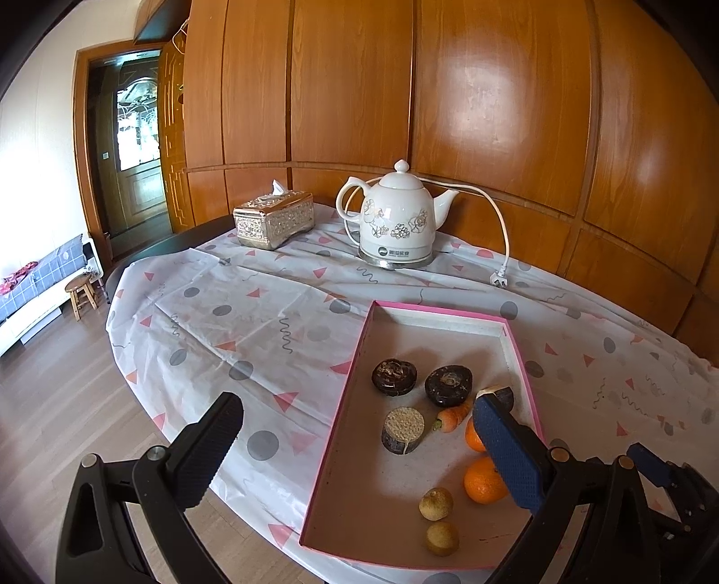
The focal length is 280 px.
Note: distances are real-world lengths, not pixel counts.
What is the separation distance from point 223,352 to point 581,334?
540mm

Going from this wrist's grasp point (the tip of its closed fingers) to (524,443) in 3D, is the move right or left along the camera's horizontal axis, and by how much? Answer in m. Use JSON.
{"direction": "right", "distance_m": 0.053}

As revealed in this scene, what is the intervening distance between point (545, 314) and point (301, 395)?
0.38m

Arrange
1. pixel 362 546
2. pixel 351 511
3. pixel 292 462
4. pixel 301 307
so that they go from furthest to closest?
pixel 301 307
pixel 292 462
pixel 351 511
pixel 362 546

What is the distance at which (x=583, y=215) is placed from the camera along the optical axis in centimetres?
38.0

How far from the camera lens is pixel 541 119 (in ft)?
1.09

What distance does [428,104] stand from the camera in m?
0.44

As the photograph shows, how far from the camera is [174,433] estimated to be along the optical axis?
0.23 m

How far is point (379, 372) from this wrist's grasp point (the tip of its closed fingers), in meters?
0.14

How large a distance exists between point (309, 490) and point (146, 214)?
13.765 ft

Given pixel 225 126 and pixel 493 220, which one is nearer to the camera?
pixel 493 220

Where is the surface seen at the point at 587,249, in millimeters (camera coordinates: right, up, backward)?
(465, 126, -403)

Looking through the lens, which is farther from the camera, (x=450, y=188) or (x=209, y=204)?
(x=209, y=204)

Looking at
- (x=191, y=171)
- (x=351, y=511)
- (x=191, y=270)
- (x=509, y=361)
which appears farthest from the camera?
(x=191, y=171)

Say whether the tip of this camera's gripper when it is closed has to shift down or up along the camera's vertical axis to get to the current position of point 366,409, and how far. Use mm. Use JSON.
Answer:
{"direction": "down", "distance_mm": 58}

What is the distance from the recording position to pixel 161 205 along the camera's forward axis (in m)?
3.00

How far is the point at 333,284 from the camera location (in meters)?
0.43

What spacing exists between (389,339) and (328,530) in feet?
0.75

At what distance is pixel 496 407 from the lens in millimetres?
91

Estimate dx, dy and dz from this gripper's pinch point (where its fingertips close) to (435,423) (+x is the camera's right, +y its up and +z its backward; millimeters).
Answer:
(70, -65, -95)

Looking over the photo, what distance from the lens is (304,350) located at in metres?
0.32

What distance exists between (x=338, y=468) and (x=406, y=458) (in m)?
0.06

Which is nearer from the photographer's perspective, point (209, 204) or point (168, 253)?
point (168, 253)

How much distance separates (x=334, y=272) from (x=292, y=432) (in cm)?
30.1

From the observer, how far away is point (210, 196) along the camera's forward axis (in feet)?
3.28

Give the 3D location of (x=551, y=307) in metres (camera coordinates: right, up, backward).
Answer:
(0.319, 0.007, -0.372)

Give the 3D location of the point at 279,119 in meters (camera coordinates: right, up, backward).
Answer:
(-0.224, 0.559, -0.636)
